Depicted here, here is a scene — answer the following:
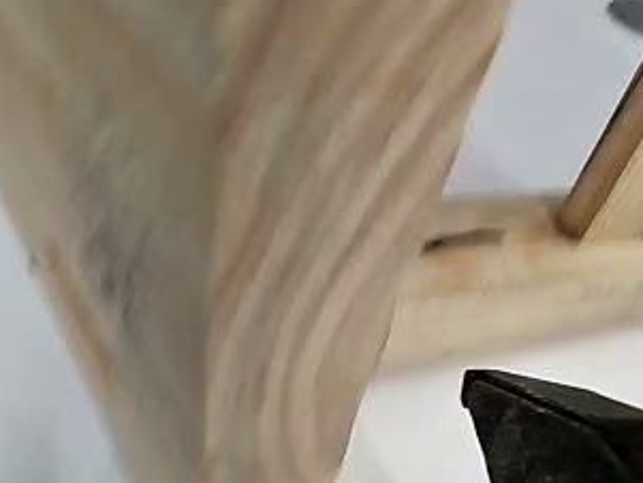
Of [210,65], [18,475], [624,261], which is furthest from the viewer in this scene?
[624,261]

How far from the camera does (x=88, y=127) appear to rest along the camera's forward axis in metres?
0.086

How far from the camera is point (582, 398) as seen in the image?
0.283 feet

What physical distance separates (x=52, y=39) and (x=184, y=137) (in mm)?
45

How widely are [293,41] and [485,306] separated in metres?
0.130

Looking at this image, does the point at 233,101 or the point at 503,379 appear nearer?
the point at 233,101

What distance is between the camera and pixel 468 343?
17.7 cm

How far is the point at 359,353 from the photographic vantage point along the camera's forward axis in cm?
8.5

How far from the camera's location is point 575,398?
86 millimetres

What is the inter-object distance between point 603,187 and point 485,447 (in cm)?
10.4

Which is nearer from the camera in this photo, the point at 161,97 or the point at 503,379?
the point at 161,97

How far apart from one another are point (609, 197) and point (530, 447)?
112 mm

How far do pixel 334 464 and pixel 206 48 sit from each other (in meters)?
0.070

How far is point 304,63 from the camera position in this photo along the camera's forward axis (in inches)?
2.09

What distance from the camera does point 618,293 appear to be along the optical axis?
0.189 meters

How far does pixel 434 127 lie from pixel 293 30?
0.022 metres

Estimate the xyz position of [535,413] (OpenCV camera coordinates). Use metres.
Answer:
(0.027, 0.022, 0.086)

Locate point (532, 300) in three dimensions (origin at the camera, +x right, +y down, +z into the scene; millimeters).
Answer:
(53, 16, 177)

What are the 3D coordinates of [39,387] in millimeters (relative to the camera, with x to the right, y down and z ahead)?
(-66, 34, 143)

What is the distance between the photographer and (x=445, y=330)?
0.557ft

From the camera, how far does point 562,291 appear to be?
179mm

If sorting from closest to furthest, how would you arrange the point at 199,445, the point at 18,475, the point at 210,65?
1. the point at 210,65
2. the point at 199,445
3. the point at 18,475

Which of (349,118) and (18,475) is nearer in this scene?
(349,118)
